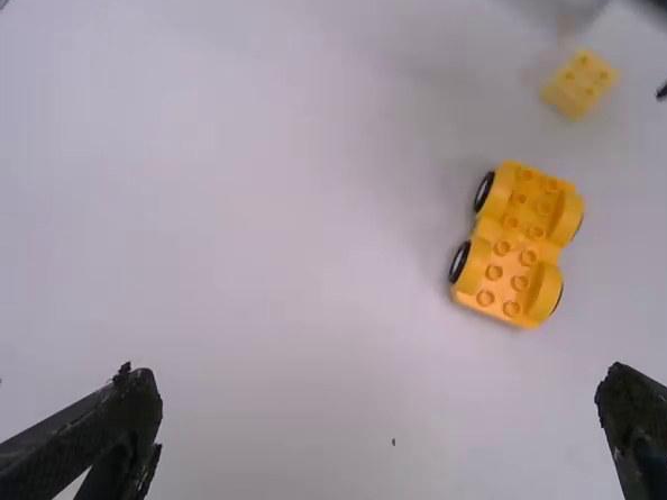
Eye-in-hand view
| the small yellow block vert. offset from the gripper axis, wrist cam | 1.4 in up |
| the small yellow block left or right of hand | right |
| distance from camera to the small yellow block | 11.2 in |
